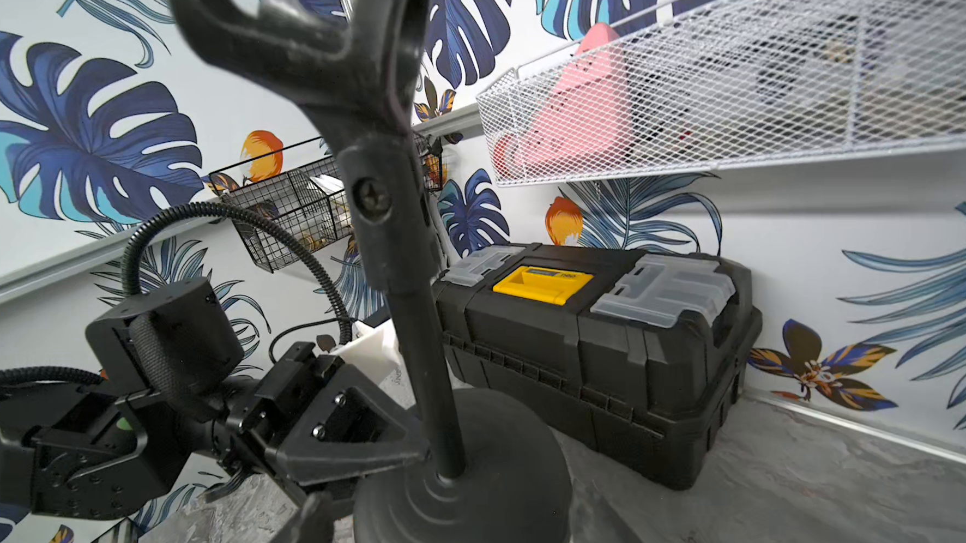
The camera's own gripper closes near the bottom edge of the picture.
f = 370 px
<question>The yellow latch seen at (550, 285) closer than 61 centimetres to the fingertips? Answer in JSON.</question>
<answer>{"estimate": true}</answer>
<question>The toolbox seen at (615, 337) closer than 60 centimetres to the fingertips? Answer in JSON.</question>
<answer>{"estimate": true}</answer>
